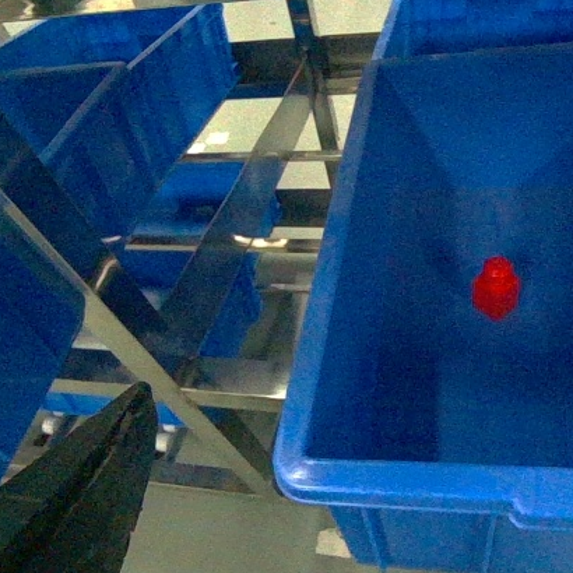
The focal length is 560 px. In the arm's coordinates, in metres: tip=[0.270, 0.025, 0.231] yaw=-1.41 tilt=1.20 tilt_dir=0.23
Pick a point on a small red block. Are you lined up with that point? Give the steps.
Small red block: at (495, 287)
Going straight down, the gripper lands: below the picture
Gap right in the picture ≈ 0.075 m
Gap up in the picture ≈ 0.269 m
Picture right, in the arm's axes = (cos(yaw), sin(yaw)) = (cos(-1.41), sin(-1.41)) = (0.160, -0.987)
Picture up, in the arm's axes = (-sin(yaw), cos(yaw)) = (0.987, 0.160)
Move = gap right · picture right + gap up · picture up = 0.075 · (0.160, -0.987) + 0.269 · (0.987, 0.160) = (0.278, -0.031) m
New position = tip + move = (0.270, 0.025) + (0.278, -0.031) = (0.548, -0.006) m
Length of the move = √(0.278² + (-0.031)²) = 0.280 m
Lined up (within 0.02 m)? 0.280 ≥ 0.02, so no
